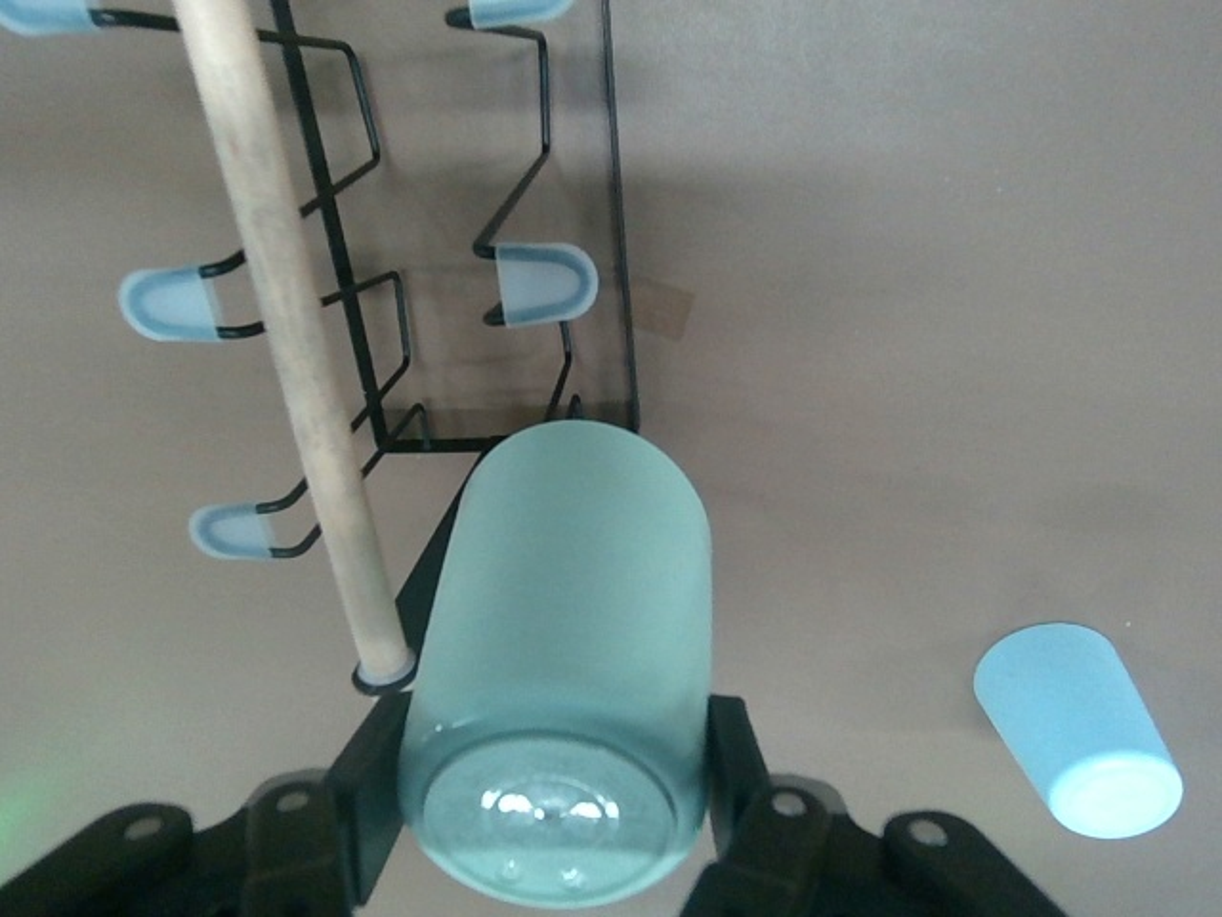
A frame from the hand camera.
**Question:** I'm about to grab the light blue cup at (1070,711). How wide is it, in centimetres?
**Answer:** 6.6

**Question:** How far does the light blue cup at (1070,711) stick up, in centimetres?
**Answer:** 8.5

